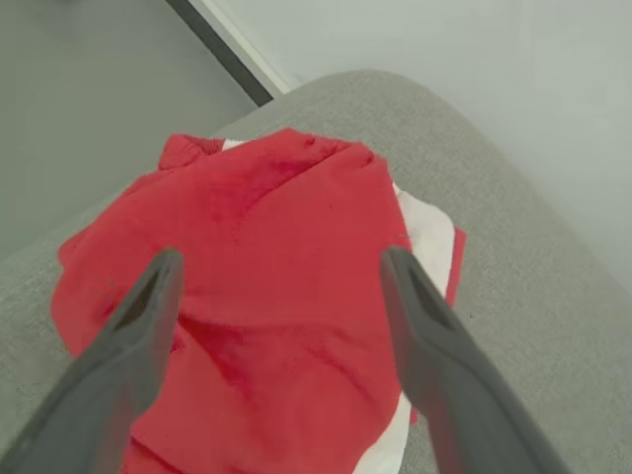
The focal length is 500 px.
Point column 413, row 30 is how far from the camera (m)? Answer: The camera sees point column 413, row 30 at a depth of 0.498 metres.
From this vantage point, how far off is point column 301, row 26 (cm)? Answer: Point column 301, row 26 sits 55.5 centimetres from the camera.
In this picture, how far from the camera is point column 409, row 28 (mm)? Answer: In this image, the depth of point column 409, row 28 is roughly 499 millimetres.
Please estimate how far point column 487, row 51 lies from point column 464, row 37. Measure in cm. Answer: Taking depth into account, point column 487, row 51 and point column 464, row 37 are 2.5 centimetres apart.
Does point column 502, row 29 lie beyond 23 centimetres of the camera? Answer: yep
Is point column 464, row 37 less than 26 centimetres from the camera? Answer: nope
